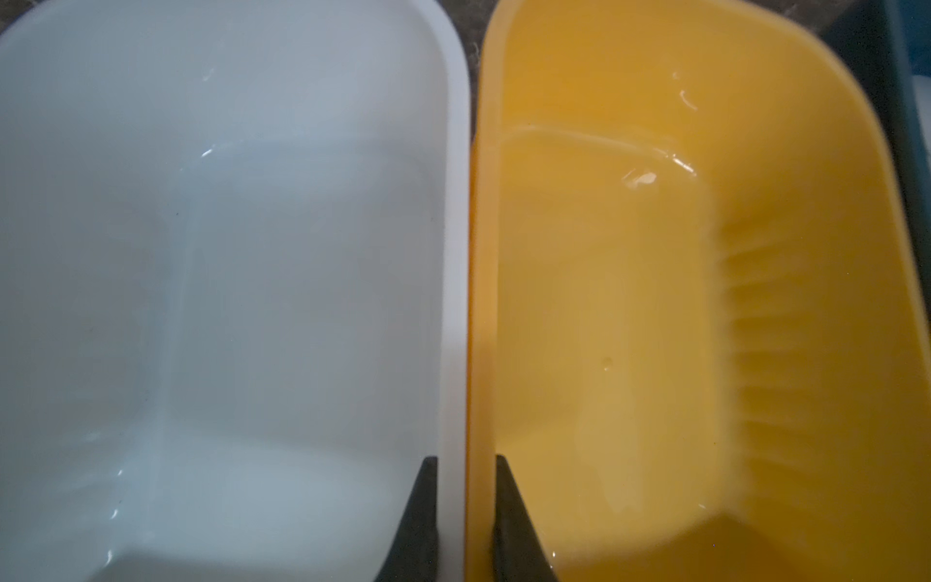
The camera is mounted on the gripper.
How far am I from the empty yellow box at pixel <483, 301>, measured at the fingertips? 51 mm
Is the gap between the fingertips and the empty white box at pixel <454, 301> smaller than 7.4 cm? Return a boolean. true
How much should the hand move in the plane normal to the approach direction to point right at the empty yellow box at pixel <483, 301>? 5 mm right, 51 mm up
